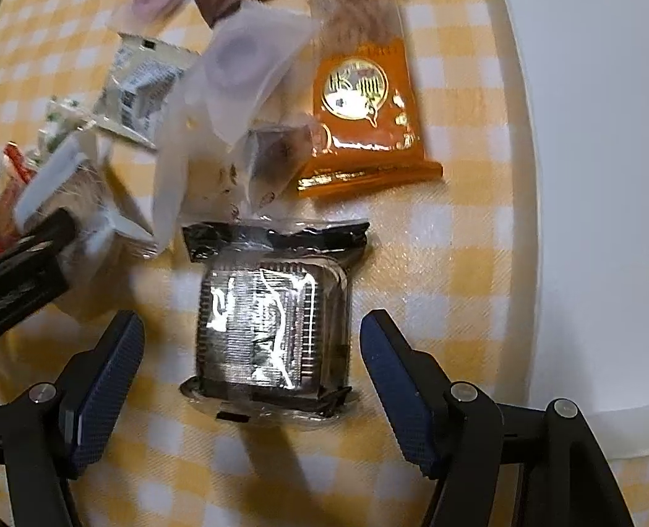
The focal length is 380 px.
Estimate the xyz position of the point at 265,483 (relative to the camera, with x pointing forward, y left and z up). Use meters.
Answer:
(0.165, 0.023, -0.109)

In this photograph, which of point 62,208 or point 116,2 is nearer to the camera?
point 62,208

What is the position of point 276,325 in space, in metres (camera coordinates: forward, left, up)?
(0.142, 0.017, -0.023)

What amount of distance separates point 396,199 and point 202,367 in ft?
0.364

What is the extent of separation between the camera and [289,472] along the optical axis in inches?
6.45

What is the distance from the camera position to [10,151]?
0.633 feet

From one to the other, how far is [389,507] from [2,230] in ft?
0.928

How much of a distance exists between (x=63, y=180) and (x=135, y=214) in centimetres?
4.6

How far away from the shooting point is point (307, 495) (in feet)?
0.528

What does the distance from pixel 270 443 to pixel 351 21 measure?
20.4 centimetres

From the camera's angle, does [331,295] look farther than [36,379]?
No

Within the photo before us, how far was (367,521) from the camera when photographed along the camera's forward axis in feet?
0.508

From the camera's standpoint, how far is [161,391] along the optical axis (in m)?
0.179

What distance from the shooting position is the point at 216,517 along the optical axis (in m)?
0.165

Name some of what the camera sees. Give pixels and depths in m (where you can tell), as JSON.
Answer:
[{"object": "orange packet", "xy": [362, 81], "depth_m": 0.151}, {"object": "white shallow box", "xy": [628, 118]}, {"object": "dark foil-lined tray snack", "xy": [270, 316], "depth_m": 0.143}]

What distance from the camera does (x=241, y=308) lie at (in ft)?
0.474

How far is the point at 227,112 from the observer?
0.169 metres
